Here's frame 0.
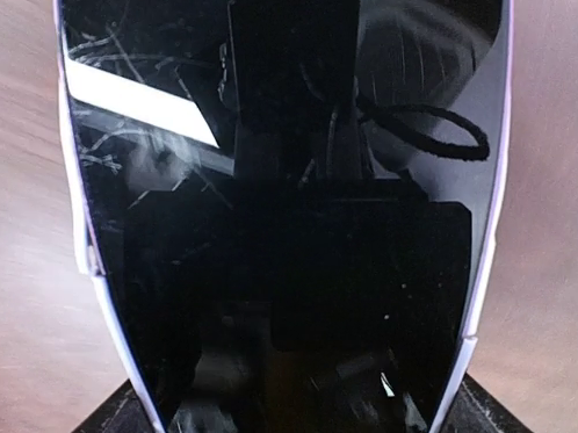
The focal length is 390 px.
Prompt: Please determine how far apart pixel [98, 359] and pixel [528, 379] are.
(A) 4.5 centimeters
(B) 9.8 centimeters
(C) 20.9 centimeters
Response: (C) 20.9 centimeters

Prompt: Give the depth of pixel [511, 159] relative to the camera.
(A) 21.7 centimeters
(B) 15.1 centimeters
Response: (B) 15.1 centimeters

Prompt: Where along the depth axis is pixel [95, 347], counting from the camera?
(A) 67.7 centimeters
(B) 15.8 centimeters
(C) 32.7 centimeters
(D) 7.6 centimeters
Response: (B) 15.8 centimeters

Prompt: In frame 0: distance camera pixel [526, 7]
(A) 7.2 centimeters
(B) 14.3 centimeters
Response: (B) 14.3 centimeters

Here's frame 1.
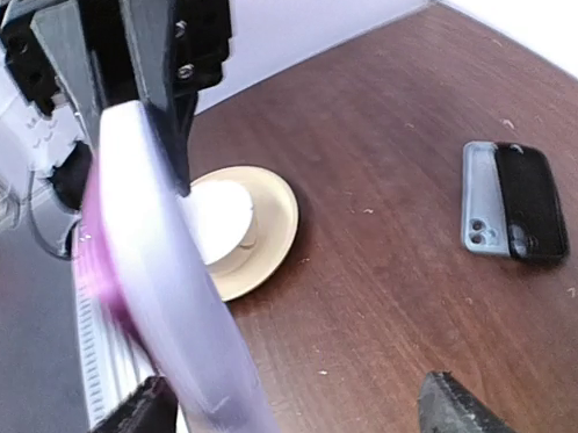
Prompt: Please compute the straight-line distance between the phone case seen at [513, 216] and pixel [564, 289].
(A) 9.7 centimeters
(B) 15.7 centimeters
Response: (A) 9.7 centimeters

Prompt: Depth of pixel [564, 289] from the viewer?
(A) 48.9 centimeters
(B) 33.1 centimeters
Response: (B) 33.1 centimeters

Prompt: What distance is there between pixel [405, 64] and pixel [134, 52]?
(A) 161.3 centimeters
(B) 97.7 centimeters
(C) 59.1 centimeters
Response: (C) 59.1 centimeters

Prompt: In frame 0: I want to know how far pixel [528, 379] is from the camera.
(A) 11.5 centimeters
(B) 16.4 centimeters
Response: (B) 16.4 centimeters

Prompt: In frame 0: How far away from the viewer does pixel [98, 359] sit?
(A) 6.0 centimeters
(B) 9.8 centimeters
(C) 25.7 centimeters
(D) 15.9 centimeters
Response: (D) 15.9 centimeters

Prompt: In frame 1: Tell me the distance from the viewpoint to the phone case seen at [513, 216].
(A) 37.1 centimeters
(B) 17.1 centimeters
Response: (A) 37.1 centimeters

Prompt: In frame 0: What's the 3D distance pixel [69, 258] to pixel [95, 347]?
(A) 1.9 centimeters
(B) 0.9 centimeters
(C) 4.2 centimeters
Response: (C) 4.2 centimeters

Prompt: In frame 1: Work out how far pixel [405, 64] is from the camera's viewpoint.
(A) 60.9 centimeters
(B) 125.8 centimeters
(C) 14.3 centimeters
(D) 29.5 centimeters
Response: (A) 60.9 centimeters

